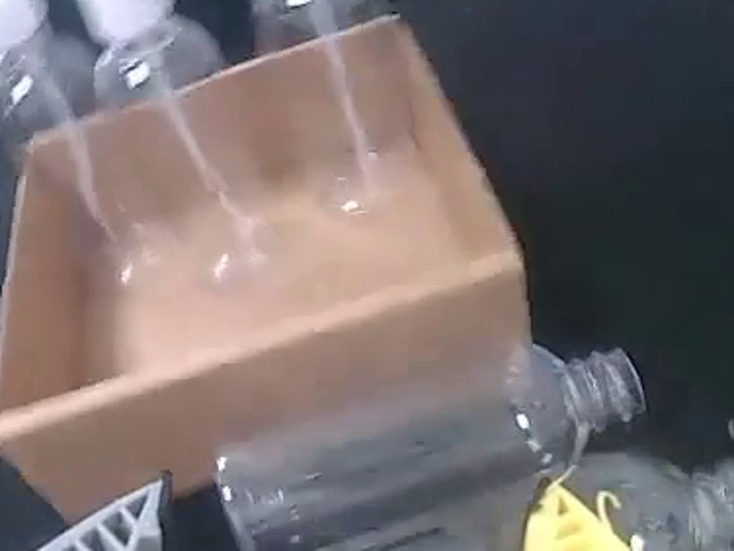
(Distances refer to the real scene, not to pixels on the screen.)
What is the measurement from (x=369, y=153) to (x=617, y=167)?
8.8 cm

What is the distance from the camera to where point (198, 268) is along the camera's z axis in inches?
13.75

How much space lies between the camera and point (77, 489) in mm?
269

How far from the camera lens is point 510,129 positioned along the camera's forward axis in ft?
1.17

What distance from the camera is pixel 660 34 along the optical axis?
1.218ft

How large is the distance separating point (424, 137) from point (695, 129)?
9.2 centimetres

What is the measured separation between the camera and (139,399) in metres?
0.24

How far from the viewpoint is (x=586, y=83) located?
0.36 metres

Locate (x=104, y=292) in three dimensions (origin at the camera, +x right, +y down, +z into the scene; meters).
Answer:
(-0.108, 0.006, 0.358)

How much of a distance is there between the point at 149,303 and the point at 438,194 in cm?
12.0

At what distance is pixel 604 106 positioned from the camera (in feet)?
1.15

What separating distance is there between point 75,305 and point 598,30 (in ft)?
0.78

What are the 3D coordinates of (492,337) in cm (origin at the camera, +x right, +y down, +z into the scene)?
(3.5, 1.8, 25.7)

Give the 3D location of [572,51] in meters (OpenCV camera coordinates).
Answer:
(0.081, -0.089, 0.378)

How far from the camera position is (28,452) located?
25.0 cm

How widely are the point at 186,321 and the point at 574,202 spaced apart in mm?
146

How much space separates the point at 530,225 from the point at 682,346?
70 millimetres

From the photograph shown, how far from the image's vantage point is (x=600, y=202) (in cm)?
31.7
